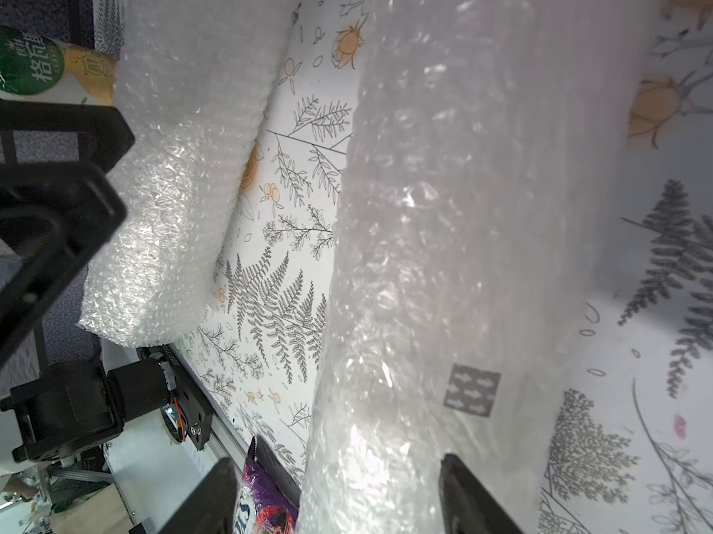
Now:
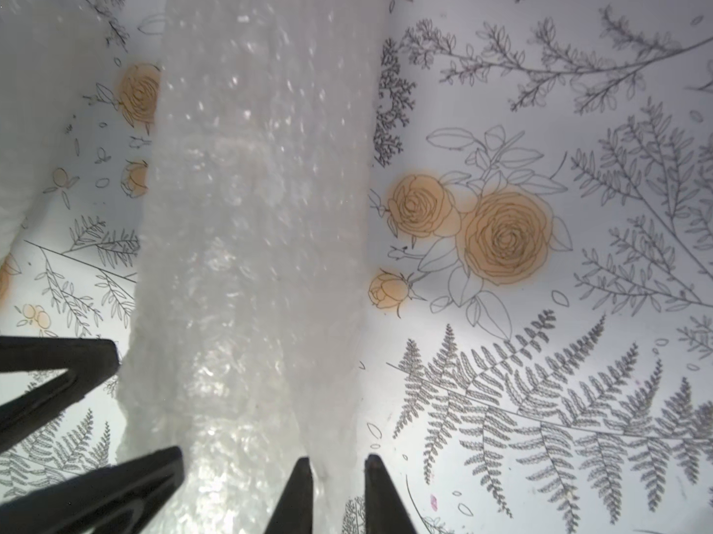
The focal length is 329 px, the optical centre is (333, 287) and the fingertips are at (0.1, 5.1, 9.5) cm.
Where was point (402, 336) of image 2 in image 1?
[657, 176]
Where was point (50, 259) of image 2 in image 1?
[280, 142]
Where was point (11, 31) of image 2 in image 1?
out of view
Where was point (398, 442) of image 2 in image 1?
[627, 332]
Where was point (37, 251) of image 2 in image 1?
[273, 137]
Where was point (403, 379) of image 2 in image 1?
[650, 241]
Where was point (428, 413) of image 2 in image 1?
[691, 293]
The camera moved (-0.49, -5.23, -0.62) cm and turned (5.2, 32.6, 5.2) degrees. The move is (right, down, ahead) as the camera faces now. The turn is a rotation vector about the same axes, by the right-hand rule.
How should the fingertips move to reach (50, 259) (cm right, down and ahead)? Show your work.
Match in image 1: (280, 142)
Lens distortion: small, but non-square pixels can throw off triangulation
Estimated depth ≈ 18.8 cm
Right of the camera ≈ -16.3 cm
Down from the camera ≈ -1.5 cm
From the fingertips = (right, down, depth) - fingertips = (-16.3, -1.5, 18.8) - (0.1, 5.1, 9.5) = (-16.4, -6.6, 9.3) cm
Would the fingertips close on that exact spot? no
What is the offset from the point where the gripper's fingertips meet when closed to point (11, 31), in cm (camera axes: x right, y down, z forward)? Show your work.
Match in image 1: out of view, so can't triangulate
Estimated depth ≈ 12.4 cm
Right of the camera ≈ -12.2 cm
Down from the camera ≈ -9.0 cm
From the fingertips = (right, down, depth) - fingertips = (-12.2, -9.0, 12.4) - (0.1, 5.1, 9.5) = (-12.3, -14.1, 2.9) cm
Would the fingertips close on that exact spot? no
